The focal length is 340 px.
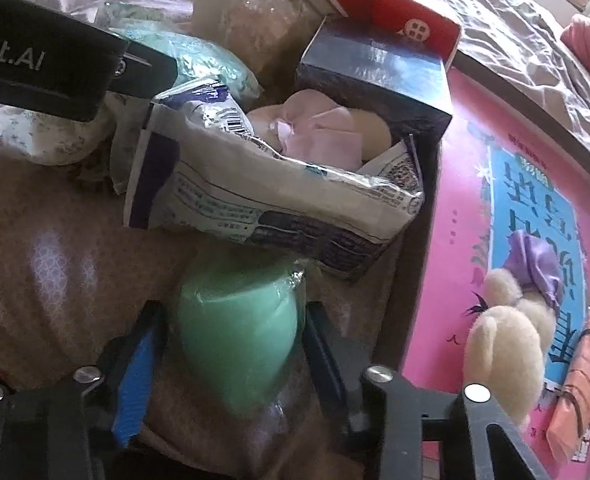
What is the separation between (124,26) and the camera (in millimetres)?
149

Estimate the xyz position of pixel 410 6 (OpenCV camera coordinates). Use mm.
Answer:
(77, -138, 162)

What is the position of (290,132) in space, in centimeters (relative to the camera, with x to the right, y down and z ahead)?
(-0.1, -4.2, 13.1)

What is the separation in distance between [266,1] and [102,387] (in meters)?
0.203

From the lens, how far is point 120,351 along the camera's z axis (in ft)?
0.269

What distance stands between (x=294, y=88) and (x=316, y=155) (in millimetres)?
39

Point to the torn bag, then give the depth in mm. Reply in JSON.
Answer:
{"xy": [271, 202], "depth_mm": 104}

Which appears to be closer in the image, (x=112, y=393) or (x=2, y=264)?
(x=112, y=393)

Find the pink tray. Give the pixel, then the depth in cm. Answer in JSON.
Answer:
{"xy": [452, 230], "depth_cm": 17.4}

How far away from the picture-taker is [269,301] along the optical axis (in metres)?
0.100

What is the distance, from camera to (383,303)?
0.144 m

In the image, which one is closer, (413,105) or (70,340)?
(70,340)

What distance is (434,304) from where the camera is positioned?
0.150 meters

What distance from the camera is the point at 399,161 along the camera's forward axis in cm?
13.2

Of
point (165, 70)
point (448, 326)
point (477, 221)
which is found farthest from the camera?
point (477, 221)

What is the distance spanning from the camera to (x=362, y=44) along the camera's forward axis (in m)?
0.153

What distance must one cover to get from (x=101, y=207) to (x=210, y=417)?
9.8 centimetres

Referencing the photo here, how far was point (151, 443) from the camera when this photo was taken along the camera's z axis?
111mm

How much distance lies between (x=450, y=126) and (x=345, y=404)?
213 millimetres

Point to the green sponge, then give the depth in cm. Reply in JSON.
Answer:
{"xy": [238, 340], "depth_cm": 9.6}
